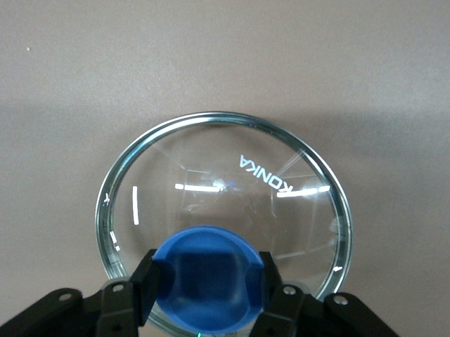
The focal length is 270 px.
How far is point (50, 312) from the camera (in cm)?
9.6
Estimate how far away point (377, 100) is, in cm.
19.8
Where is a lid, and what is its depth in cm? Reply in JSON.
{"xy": [230, 171], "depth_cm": 20.2}
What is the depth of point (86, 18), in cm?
19.3
